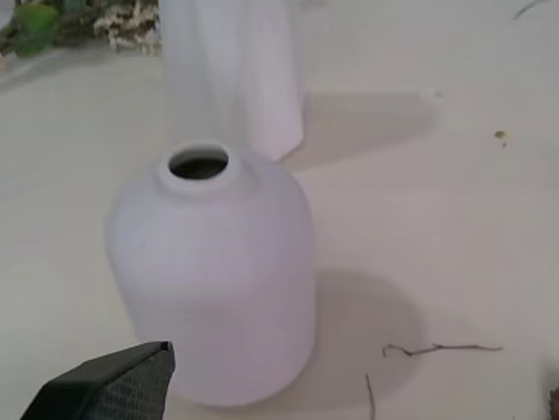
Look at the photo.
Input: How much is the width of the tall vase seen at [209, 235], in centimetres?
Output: Approx. 6.8 cm.
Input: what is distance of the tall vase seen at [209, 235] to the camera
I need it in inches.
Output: Approx. 7.5 in.
